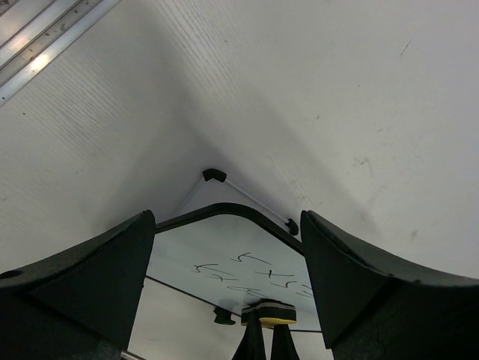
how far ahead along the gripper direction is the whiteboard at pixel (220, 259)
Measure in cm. around 2 cm
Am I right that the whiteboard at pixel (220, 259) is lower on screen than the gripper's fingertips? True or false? true
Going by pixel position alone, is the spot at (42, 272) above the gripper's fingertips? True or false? false
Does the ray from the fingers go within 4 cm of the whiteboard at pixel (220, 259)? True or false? false
